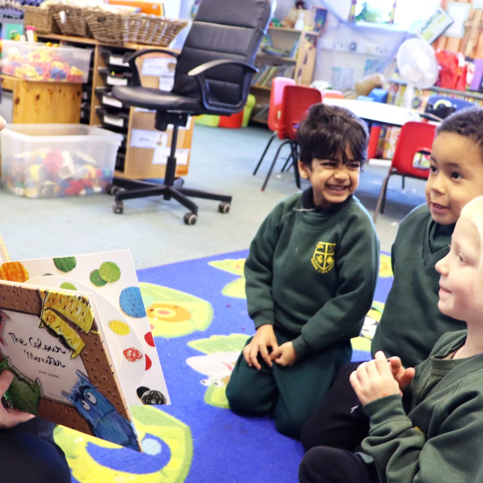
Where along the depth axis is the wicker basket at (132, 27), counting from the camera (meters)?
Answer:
4.482 m
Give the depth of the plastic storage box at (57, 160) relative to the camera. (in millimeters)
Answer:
4437 mm
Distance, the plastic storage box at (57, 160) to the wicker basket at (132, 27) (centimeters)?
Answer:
74.3 cm
